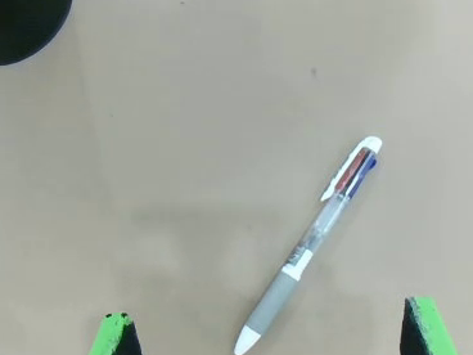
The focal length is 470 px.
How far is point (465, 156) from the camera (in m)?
0.27
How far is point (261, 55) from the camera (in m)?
0.26
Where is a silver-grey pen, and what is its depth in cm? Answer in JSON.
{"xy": [311, 247], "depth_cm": 24.4}
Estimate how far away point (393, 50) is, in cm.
27.0
